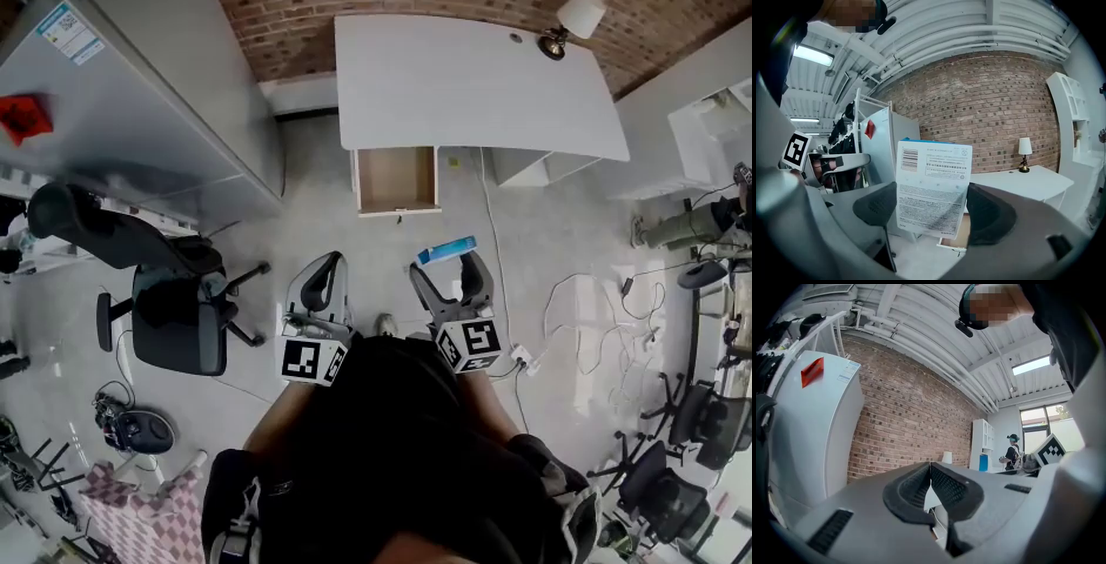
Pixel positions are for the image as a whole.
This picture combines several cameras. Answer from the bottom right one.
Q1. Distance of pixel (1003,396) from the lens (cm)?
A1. The depth of pixel (1003,396) is 218.1 centimeters.

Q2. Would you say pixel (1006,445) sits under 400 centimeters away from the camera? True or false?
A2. true

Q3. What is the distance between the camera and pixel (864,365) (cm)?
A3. The estimated depth of pixel (864,365) from the camera is 75.8 centimeters.

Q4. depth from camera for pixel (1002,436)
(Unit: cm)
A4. The camera sees pixel (1002,436) at a depth of 225.2 centimeters.

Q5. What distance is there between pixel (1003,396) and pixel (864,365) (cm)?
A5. The vector from pixel (1003,396) to pixel (864,365) has a length of 360.0 centimeters.

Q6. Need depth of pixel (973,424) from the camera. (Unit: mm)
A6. From the lens, pixel (973,424) is about 1893 millimeters away.

